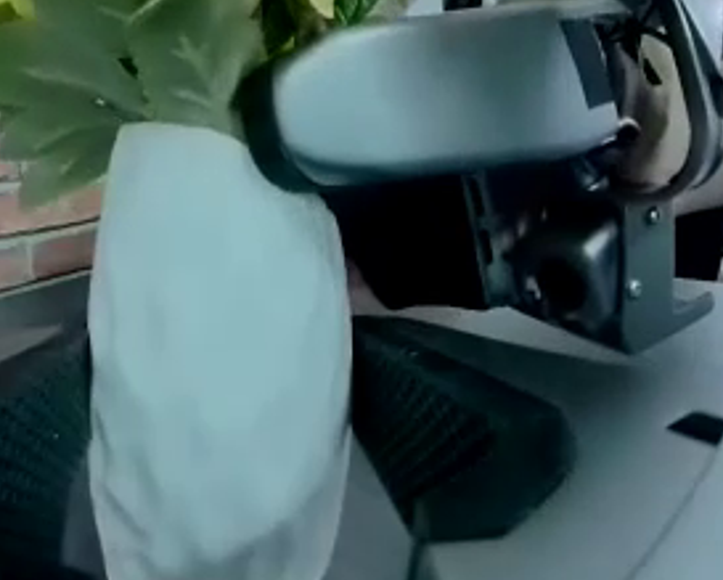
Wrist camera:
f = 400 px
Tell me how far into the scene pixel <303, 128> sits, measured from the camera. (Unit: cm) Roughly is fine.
Depth: 7 centimeters.
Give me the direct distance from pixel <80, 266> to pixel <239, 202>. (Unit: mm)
Best guess: 448 millimeters.
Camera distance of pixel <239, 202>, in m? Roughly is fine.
It's roughly 0.07 meters from the lens.
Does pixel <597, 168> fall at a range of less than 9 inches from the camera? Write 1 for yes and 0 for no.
1
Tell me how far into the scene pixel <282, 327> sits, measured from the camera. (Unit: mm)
Looks like 81 millimeters.
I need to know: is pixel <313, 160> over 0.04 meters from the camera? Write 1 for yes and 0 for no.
1
